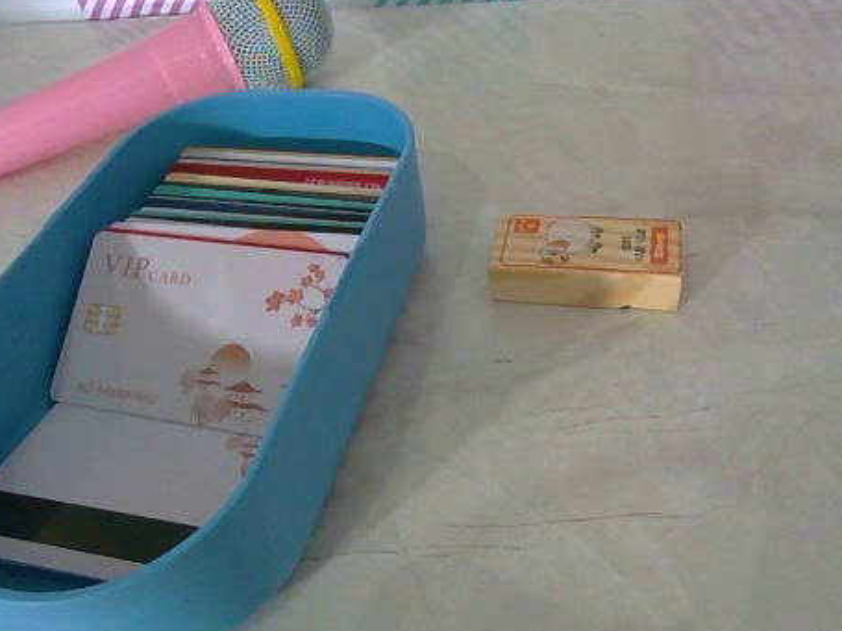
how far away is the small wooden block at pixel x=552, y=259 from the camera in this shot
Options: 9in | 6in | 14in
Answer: 9in
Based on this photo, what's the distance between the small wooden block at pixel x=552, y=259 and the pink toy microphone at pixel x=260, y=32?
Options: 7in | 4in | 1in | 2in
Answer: 7in
